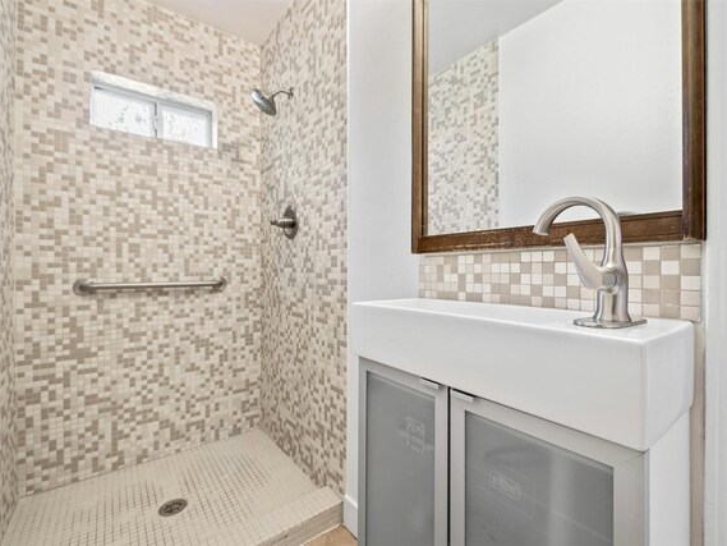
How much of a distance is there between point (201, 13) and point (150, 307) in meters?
1.49

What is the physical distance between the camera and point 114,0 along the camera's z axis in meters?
1.63

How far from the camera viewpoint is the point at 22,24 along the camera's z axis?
4.73ft

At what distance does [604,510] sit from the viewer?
1.88ft

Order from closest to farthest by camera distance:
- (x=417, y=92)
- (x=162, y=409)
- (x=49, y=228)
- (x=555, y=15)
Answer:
(x=555, y=15) < (x=417, y=92) < (x=49, y=228) < (x=162, y=409)

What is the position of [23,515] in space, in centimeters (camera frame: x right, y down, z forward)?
(-131, 93, 136)

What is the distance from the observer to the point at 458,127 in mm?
1161

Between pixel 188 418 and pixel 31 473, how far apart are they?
61cm

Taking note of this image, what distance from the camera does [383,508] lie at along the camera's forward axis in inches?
38.8

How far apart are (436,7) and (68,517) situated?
2.30 m

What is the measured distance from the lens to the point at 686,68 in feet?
2.21

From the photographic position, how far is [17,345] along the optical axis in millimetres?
1450

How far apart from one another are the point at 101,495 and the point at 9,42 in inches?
72.1

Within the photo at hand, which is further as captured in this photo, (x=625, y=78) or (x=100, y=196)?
(x=100, y=196)

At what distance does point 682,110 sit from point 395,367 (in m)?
0.78

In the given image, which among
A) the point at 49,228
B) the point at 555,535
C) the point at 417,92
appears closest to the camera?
the point at 555,535

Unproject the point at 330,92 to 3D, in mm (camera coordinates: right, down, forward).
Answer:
(-138, -746, 1474)

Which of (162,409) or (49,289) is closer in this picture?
(49,289)

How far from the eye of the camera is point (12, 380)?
1.41 metres

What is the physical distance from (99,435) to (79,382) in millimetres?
263

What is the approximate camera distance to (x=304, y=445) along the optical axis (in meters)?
1.66

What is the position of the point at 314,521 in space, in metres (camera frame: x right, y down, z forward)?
(-0.18, 0.93, 1.33)

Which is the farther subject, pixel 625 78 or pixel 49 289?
pixel 49 289
